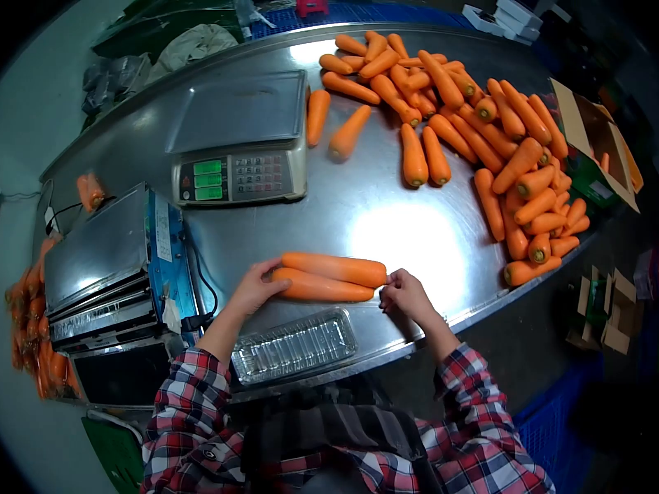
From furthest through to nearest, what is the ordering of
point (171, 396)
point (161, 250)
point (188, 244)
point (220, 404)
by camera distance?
point (188, 244), point (161, 250), point (220, 404), point (171, 396)

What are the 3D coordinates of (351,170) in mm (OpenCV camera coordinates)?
(50, -178, 573)

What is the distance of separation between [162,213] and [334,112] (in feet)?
1.688

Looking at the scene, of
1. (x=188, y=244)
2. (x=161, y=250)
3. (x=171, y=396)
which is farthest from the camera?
(x=188, y=244)

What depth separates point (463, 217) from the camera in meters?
0.548

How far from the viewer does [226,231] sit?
0.566 meters

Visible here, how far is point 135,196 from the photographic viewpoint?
375 mm

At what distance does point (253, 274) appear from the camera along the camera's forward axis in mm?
432

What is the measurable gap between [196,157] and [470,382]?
68.7cm

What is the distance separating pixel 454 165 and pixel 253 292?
0.563 m

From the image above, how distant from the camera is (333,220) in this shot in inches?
21.35

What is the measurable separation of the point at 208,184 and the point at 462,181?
24.36 inches

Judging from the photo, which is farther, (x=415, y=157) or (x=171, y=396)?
(x=415, y=157)

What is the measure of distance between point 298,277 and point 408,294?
0.202 m

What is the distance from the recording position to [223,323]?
1.171 feet

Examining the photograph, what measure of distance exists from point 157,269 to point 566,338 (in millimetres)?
1885

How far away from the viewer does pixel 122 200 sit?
0.373m

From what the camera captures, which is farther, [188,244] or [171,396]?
[188,244]

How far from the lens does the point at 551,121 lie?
1.181 ft

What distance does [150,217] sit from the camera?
392 millimetres

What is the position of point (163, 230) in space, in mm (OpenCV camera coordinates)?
(-332, -32, 429)

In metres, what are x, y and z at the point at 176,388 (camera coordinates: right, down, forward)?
(-0.206, 0.187, 0.254)

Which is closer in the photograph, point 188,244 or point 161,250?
point 161,250
